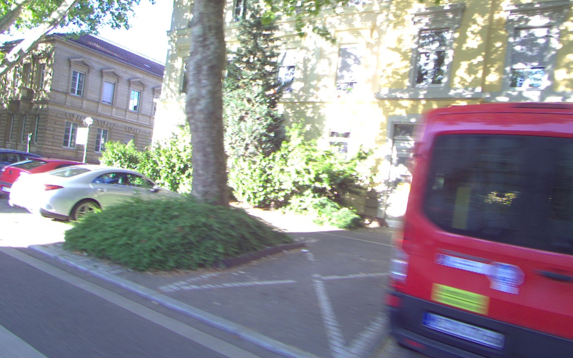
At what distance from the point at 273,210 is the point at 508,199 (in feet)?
42.0

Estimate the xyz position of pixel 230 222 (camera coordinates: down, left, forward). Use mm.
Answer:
(796, 1082, 6917)

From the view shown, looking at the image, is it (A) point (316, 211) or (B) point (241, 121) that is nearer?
(A) point (316, 211)

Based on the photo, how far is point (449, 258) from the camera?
3.07 meters

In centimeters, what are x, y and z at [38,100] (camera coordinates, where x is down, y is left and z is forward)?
(-618, 2033, 2962)

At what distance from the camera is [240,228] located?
7045mm

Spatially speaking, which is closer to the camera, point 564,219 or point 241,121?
point 564,219

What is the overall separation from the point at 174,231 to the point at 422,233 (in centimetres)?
431

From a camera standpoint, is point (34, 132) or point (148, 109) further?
point (148, 109)

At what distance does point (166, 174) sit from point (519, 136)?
53.4 ft

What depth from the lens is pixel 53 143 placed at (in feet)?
96.2

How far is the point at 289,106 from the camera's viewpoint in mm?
18719

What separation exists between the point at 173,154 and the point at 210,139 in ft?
32.7

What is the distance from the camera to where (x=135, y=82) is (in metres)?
34.8

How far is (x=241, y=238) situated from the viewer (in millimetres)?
6888

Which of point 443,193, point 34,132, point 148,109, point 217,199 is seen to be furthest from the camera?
point 148,109

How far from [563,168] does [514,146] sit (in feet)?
1.18

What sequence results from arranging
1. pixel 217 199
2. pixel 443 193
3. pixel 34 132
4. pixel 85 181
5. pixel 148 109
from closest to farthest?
pixel 443 193, pixel 217 199, pixel 85 181, pixel 34 132, pixel 148 109

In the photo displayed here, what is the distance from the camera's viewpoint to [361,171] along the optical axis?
659 inches

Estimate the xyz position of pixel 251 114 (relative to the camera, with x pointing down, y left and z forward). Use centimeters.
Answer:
(-248, 143, 1474)

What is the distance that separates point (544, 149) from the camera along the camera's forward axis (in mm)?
2847

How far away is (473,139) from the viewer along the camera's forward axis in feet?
10.1

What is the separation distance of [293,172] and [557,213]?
35.5 ft
